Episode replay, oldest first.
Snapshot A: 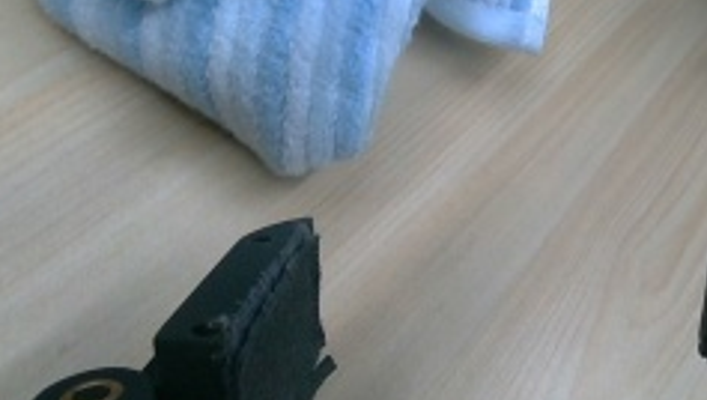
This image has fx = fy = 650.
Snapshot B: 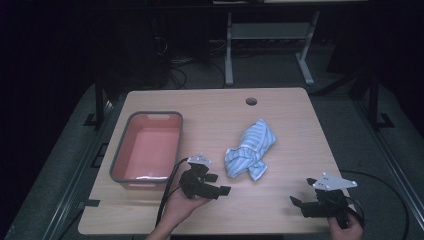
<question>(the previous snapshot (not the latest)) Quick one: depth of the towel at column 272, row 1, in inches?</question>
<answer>5.9</answer>
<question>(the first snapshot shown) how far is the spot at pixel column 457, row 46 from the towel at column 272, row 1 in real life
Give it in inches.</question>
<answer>3.4</answer>
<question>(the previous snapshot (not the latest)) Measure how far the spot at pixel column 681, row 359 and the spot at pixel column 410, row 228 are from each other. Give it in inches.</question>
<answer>3.6</answer>
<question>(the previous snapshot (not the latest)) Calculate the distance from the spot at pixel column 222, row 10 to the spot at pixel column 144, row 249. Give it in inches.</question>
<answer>2.2</answer>
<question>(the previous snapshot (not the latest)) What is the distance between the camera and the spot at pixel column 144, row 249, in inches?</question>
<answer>6.2</answer>
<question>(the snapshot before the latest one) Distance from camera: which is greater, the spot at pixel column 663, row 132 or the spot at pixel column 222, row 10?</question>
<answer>spot at pixel column 663, row 132</answer>
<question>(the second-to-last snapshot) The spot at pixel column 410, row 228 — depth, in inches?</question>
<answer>7.0</answer>
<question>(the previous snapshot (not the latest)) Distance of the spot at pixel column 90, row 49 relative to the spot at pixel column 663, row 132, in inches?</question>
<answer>7.4</answer>
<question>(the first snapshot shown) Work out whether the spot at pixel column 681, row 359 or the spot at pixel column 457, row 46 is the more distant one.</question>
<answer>spot at pixel column 457, row 46</answer>
